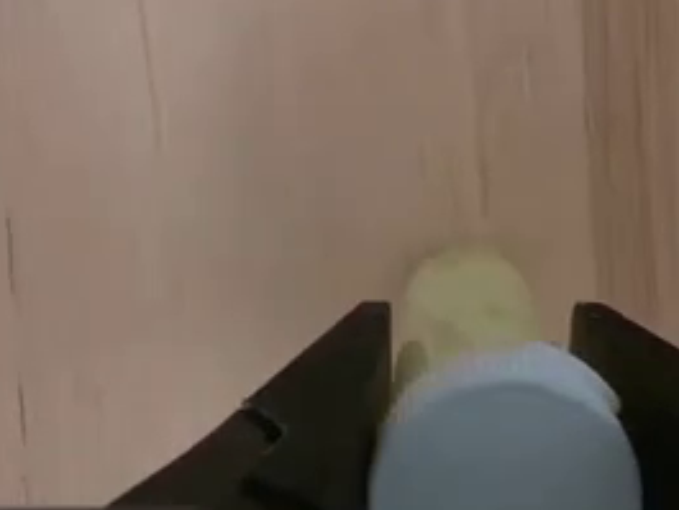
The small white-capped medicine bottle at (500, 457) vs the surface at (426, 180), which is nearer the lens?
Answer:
the small white-capped medicine bottle at (500, 457)
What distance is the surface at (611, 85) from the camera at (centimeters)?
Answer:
12.9 cm
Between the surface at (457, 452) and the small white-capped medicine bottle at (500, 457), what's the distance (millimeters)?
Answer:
4 mm
